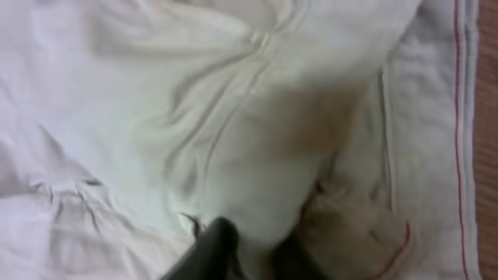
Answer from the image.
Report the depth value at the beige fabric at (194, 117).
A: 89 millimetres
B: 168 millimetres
B
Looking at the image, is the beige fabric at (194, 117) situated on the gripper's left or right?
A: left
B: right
A
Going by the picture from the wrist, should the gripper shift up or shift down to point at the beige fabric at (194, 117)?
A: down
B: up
B
